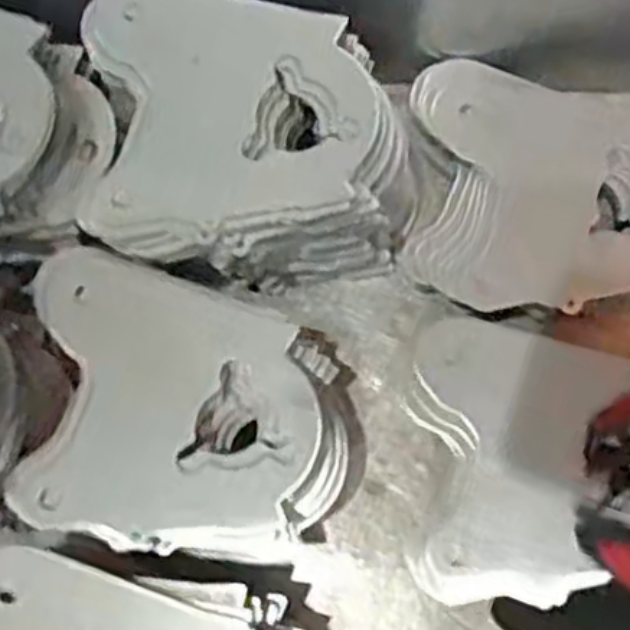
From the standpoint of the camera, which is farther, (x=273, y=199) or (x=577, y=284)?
(x=577, y=284)

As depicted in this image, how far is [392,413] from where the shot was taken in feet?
1.722

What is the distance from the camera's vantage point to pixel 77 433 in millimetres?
457

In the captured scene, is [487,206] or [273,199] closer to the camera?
[273,199]

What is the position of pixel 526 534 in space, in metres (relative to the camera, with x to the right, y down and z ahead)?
(0.104, 0.107, 0.454)

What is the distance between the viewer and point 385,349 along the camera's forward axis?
1.759ft

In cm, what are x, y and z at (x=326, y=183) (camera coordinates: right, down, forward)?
(0.6, -6.2, 44.0)

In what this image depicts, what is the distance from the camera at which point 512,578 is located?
452 mm

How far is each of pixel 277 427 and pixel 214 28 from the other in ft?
0.654

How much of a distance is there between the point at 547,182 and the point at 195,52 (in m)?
0.199

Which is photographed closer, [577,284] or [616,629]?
[616,629]

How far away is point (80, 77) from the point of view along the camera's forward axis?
0.496 metres

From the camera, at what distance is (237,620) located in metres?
0.411

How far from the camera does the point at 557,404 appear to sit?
46.1cm

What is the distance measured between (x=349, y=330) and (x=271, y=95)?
0.148m

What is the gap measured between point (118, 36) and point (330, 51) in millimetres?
108

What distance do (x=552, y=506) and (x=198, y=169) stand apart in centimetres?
23.8

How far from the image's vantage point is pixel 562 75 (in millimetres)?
546

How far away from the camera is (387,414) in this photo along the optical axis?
0.525m

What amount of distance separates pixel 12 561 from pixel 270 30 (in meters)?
0.277

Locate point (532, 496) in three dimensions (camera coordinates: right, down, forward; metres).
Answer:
(0.108, 0.090, 0.457)
